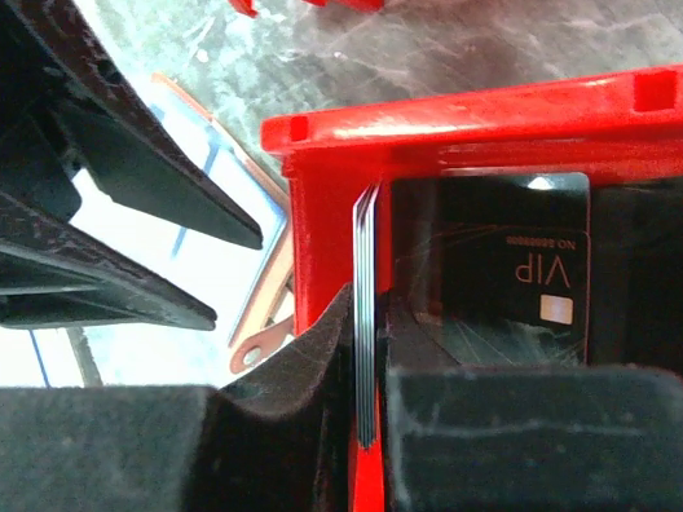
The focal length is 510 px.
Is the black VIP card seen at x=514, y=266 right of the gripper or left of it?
Looks like right.

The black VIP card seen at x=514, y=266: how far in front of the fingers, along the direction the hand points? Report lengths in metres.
The black VIP card seen at x=514, y=266: 0.02 m.

